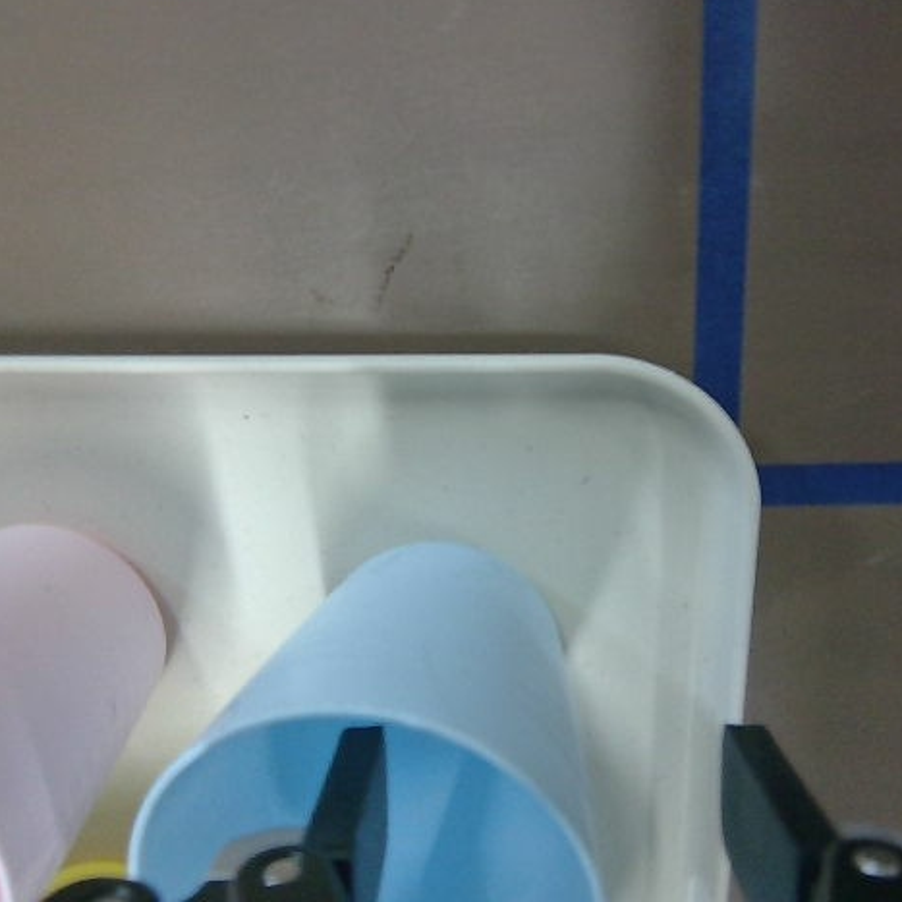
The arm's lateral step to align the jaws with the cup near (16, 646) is 10 cm left.
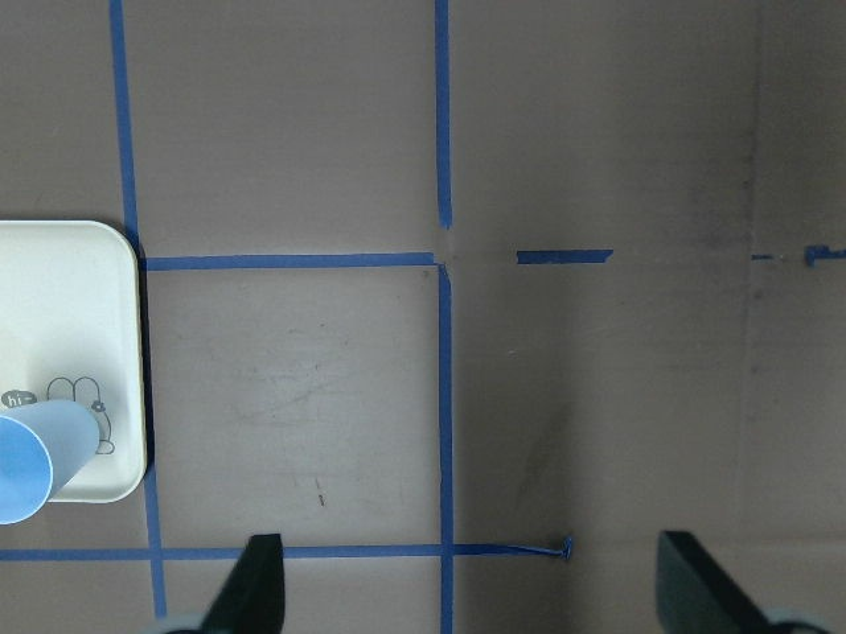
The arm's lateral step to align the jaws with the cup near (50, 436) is 27 cm left.
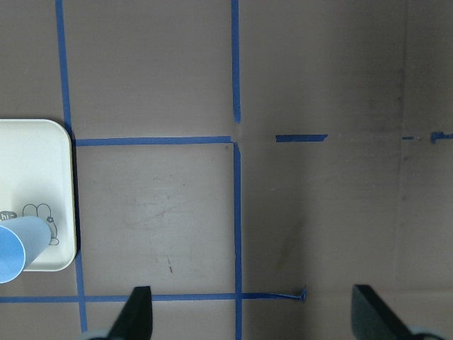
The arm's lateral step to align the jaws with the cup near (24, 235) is 27 cm left.
